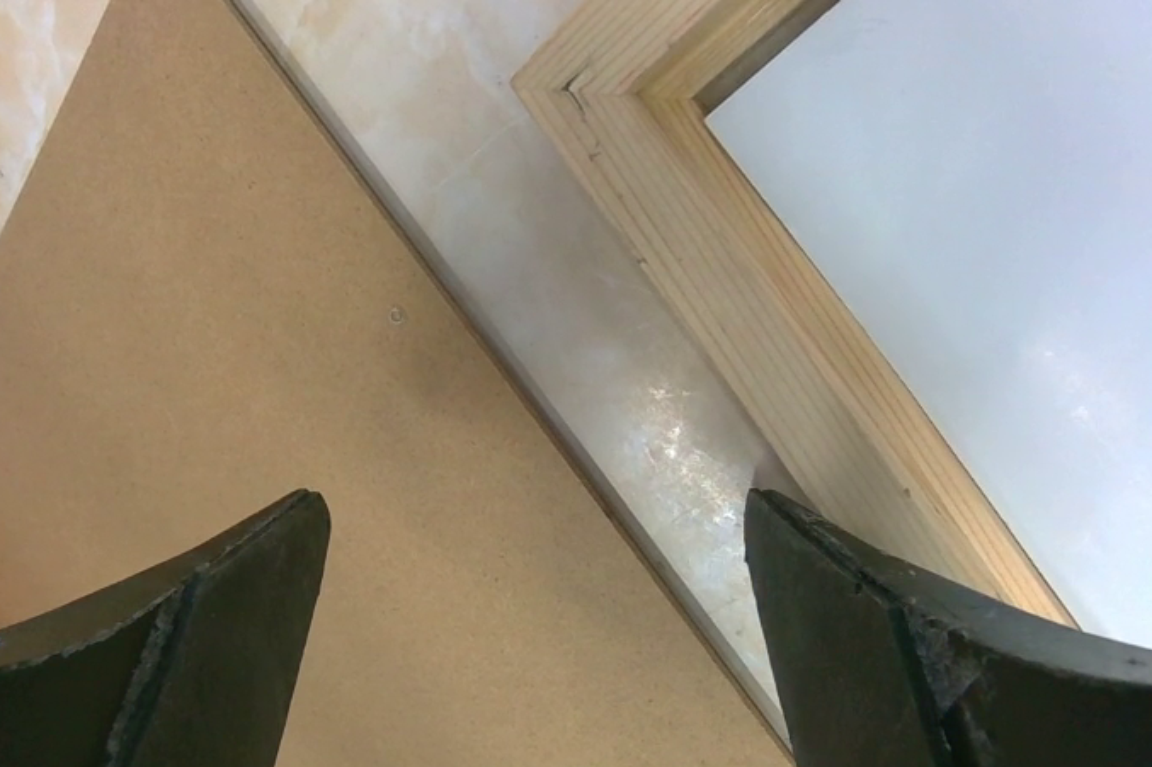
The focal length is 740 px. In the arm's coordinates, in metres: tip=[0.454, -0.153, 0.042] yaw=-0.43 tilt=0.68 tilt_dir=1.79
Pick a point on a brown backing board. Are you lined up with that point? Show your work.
Brown backing board: pixel (213, 352)
Where the gripper would land if it went straight down: (571, 469)
Gap right in the image ≈ -0.106 m
Gap up in the image ≈ 0.014 m
Image right, in the arm's axes = (cos(yaw), sin(yaw)) = (cos(-0.43), sin(-0.43)) = (0.909, -0.417)
Image up, in the arm's axes = (-sin(yaw), cos(yaw)) = (0.417, 0.909)
Move = gap right * image right + gap up * image up = -0.106 * (0.909, -0.417) + 0.014 * (0.417, 0.909) = (-0.091, 0.057) m
Goal = tip + move = (0.454, -0.153) + (-0.091, 0.057) = (0.363, -0.096) m
Length of the move = sqrt((-0.091)^2 + 0.057^2) = 0.107 m
Lined up (within 0.02 m)? 0.107 >= 0.02, so no
